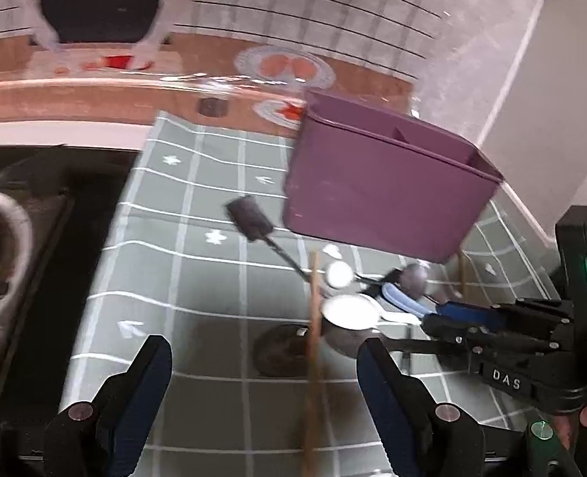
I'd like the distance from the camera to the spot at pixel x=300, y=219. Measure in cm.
About 30 centimeters from the camera.
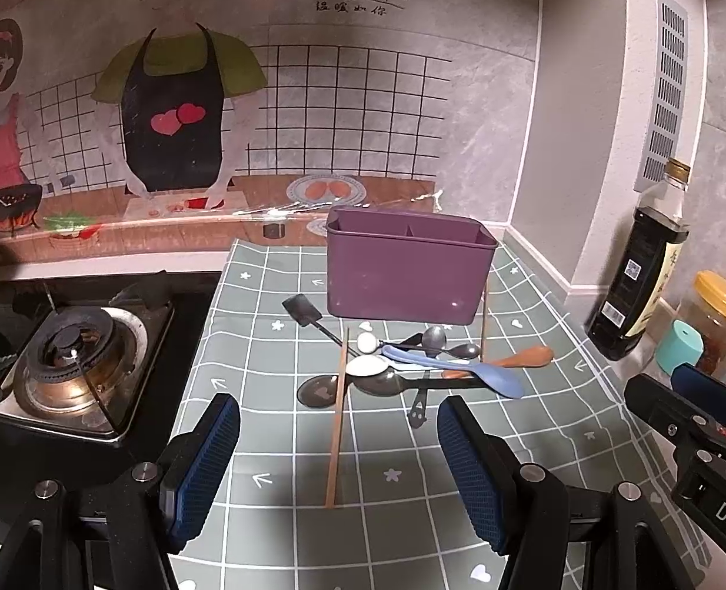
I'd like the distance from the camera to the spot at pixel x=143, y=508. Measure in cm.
About 5 centimeters from the camera.
